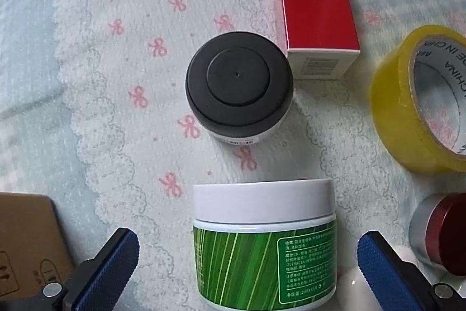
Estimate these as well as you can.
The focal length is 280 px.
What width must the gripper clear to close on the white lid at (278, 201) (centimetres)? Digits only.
1.5
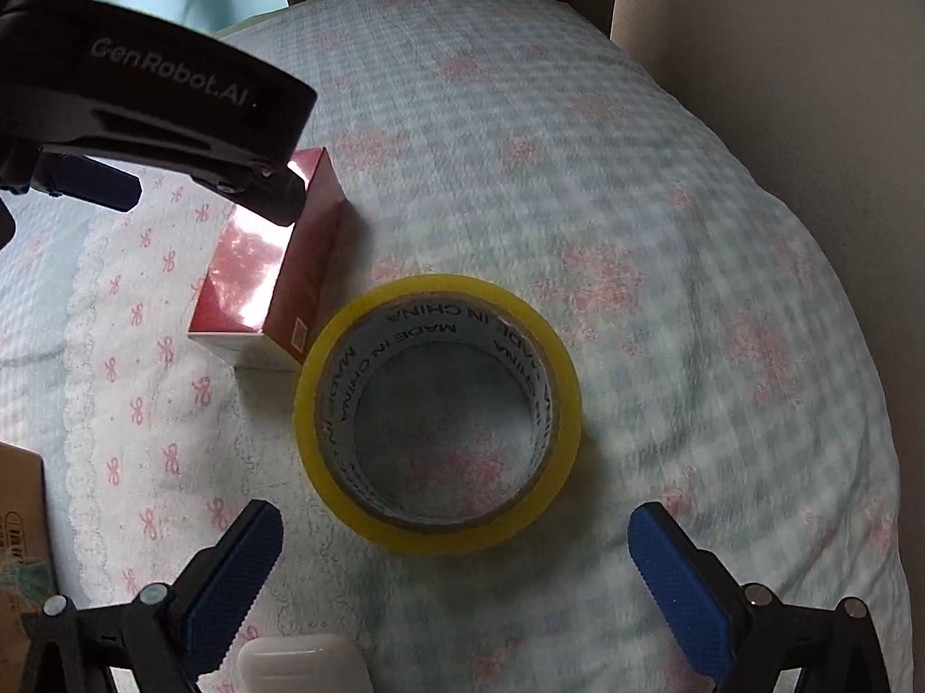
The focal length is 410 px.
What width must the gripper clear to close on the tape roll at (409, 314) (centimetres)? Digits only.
9.3
